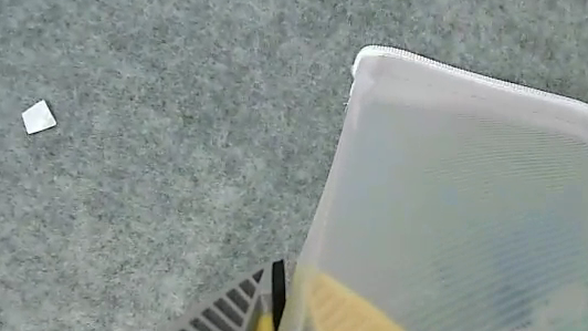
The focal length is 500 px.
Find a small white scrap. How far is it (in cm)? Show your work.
Pixel: (39, 116)
Opposite edges: (23, 125), (51, 111)
Apparent size = √((51 - 23)² + (125 - 111)²) = 31 px
Actual size ≈ 1.5 cm
Distance from the camera = focal length · actual size / apparent size = 500 · 1.5 / 31 = 24.2 cm
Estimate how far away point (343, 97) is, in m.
0.224
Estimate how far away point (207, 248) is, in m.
0.244
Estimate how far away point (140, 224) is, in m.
0.241
